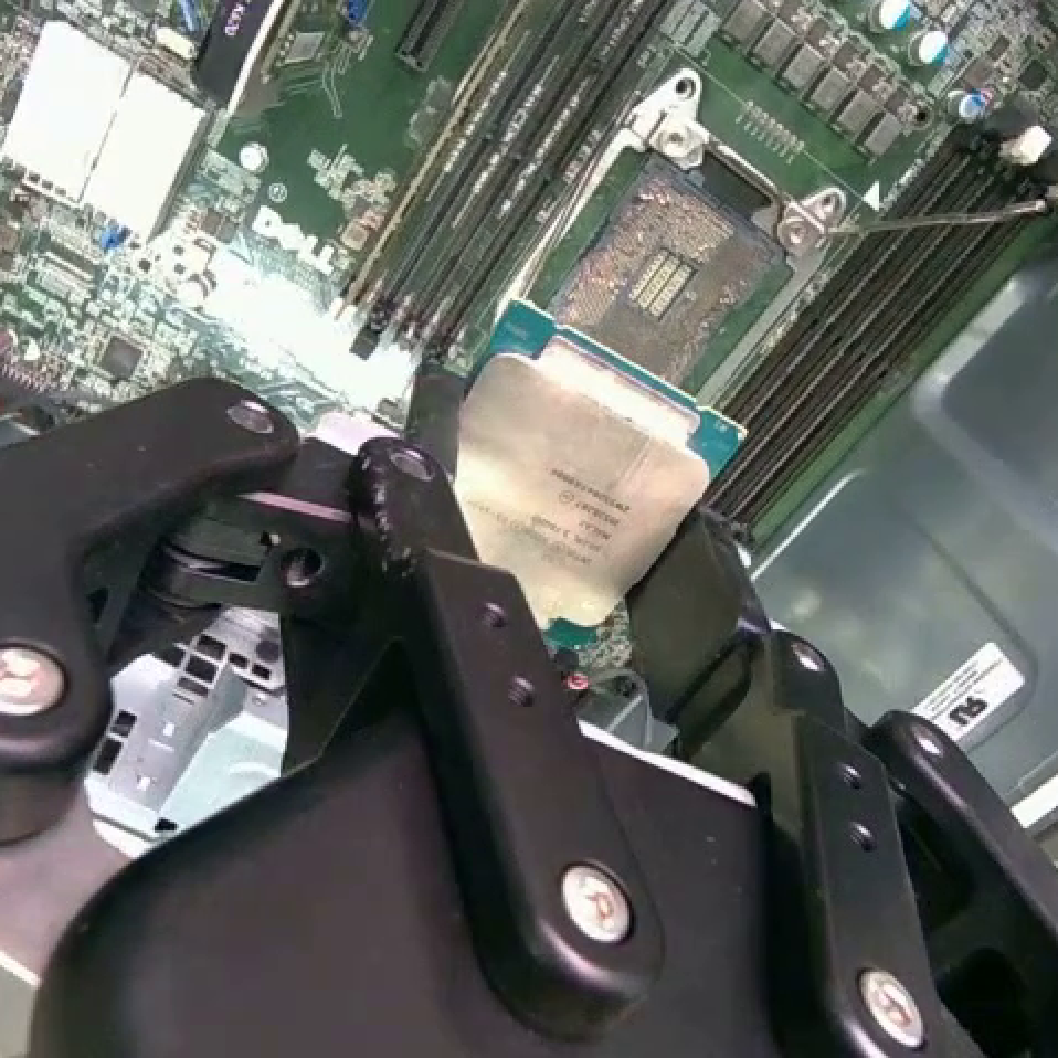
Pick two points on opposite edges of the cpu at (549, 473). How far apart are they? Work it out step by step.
Physical span ≈ 4.1 cm
Endpoints: (460, 419), (666, 544)
Span in pixels = sqrt((666 - 460)^2 + (544 - 419)^2) = 241 px
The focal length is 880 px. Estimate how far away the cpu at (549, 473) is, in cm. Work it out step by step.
Depth = focal length * physical span / span in pixels = 880 * 4.1 / 241 = 15.0 cm
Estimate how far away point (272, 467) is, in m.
0.101
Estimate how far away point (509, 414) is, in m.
0.138
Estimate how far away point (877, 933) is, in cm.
7.4
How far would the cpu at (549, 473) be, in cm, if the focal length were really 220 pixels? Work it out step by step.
Depth = focal length * physical span / span in pixels = 220 * 4.1 / 241 = 3.7 cm
